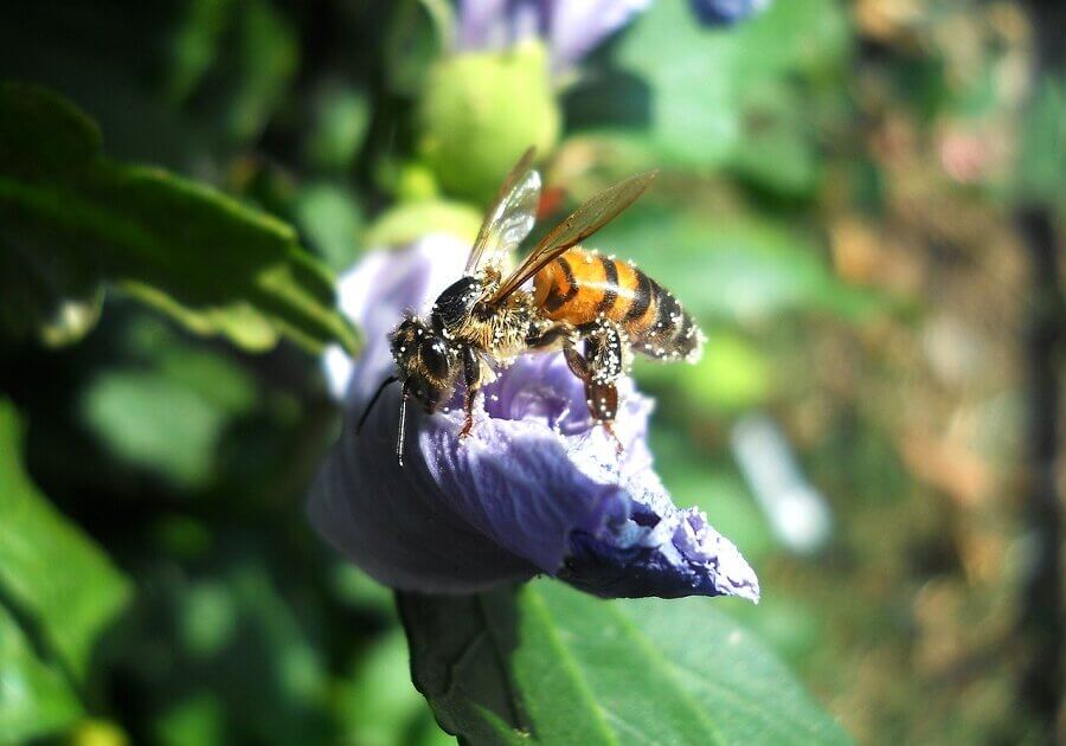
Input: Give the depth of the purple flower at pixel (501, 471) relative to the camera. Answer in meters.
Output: Its depth is about 0.063 m.
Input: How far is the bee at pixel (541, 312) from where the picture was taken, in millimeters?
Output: 72 mm or so.
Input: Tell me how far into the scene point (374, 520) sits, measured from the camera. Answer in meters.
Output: Roughly 0.068 m.
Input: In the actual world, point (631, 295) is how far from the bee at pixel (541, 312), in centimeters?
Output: approx 0.4 cm
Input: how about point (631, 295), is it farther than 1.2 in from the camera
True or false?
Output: true
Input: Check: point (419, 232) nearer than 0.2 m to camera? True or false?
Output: true
